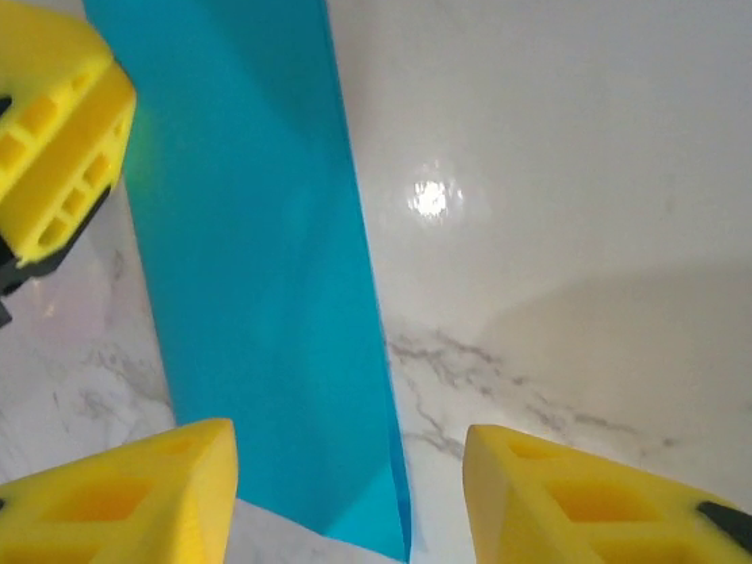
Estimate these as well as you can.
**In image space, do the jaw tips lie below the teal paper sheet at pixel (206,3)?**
Yes.

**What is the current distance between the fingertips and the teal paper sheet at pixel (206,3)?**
About 4.5 inches.

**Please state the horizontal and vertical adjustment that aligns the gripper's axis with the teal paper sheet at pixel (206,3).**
Left by 1.5 inches, up by 2.8 inches.

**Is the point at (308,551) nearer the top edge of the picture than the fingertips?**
No.

